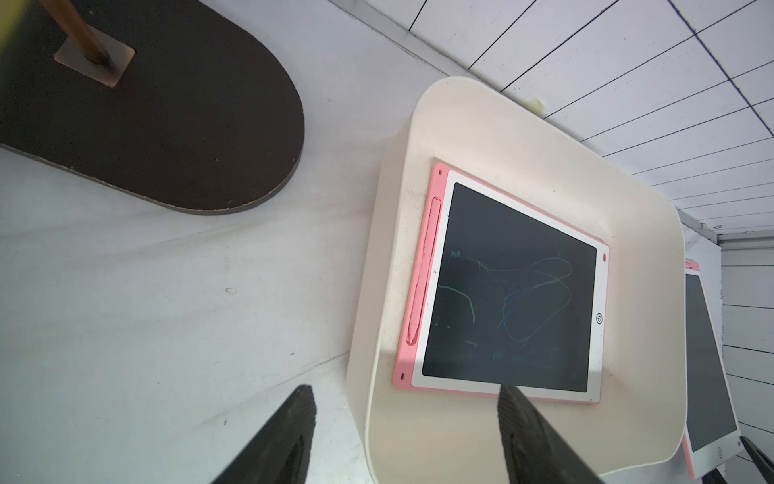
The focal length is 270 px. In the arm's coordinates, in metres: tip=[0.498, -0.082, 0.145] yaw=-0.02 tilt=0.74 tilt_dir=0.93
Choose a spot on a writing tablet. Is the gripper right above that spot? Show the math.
Writing tablet: pixel (504, 320)
Going straight down, the gripper lands at: (321, 332)
Gap right in the picture ≈ 0.168 m
Gap up in the picture ≈ 0.000 m
Picture right, in the arm's axes = (cos(yaw), sin(yaw)) = (cos(-0.02), sin(-0.02)) = (1.000, -0.020)
Picture up, in the arm's axes = (-sin(yaw), cos(yaw)) = (0.020, 1.000)
Move = gap right × picture right + gap up × picture up = 0.168 × (1.000, -0.020) + 0.000 × (0.020, 1.000) = (0.168, -0.003) m
New position = tip + move = (0.498, -0.082) + (0.168, -0.003) = (0.666, -0.085) m
Distance to move = √(0.168² + (-0.003)²) = 0.168 m
Lined up (within 0.02 m)? 0.168 ≥ 0.02, so no
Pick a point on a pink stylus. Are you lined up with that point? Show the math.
Pink stylus: pixel (417, 303)
Going straight down, the gripper lands at: (321, 332)
Gap right in the picture ≈ 0.077 m
Gap up in the picture ≈ 0.019 m
Picture right, in the arm's axes = (cos(yaw), sin(yaw)) = (cos(-0.02), sin(-0.02)) = (1.000, -0.020)
Picture up, in the arm's axes = (-sin(yaw), cos(yaw)) = (0.020, 1.000)
Move = gap right × picture right + gap up × picture up = 0.077 × (1.000, -0.020) + 0.019 × (0.020, 1.000) = (0.077, 0.017) m
New position = tip + move = (0.498, -0.082) + (0.077, 0.017) = (0.575, -0.065) m
Distance to move = √(0.077² + 0.017²) = 0.079 m
Lined up (within 0.02 m)? 0.079 ≥ 0.02, so no
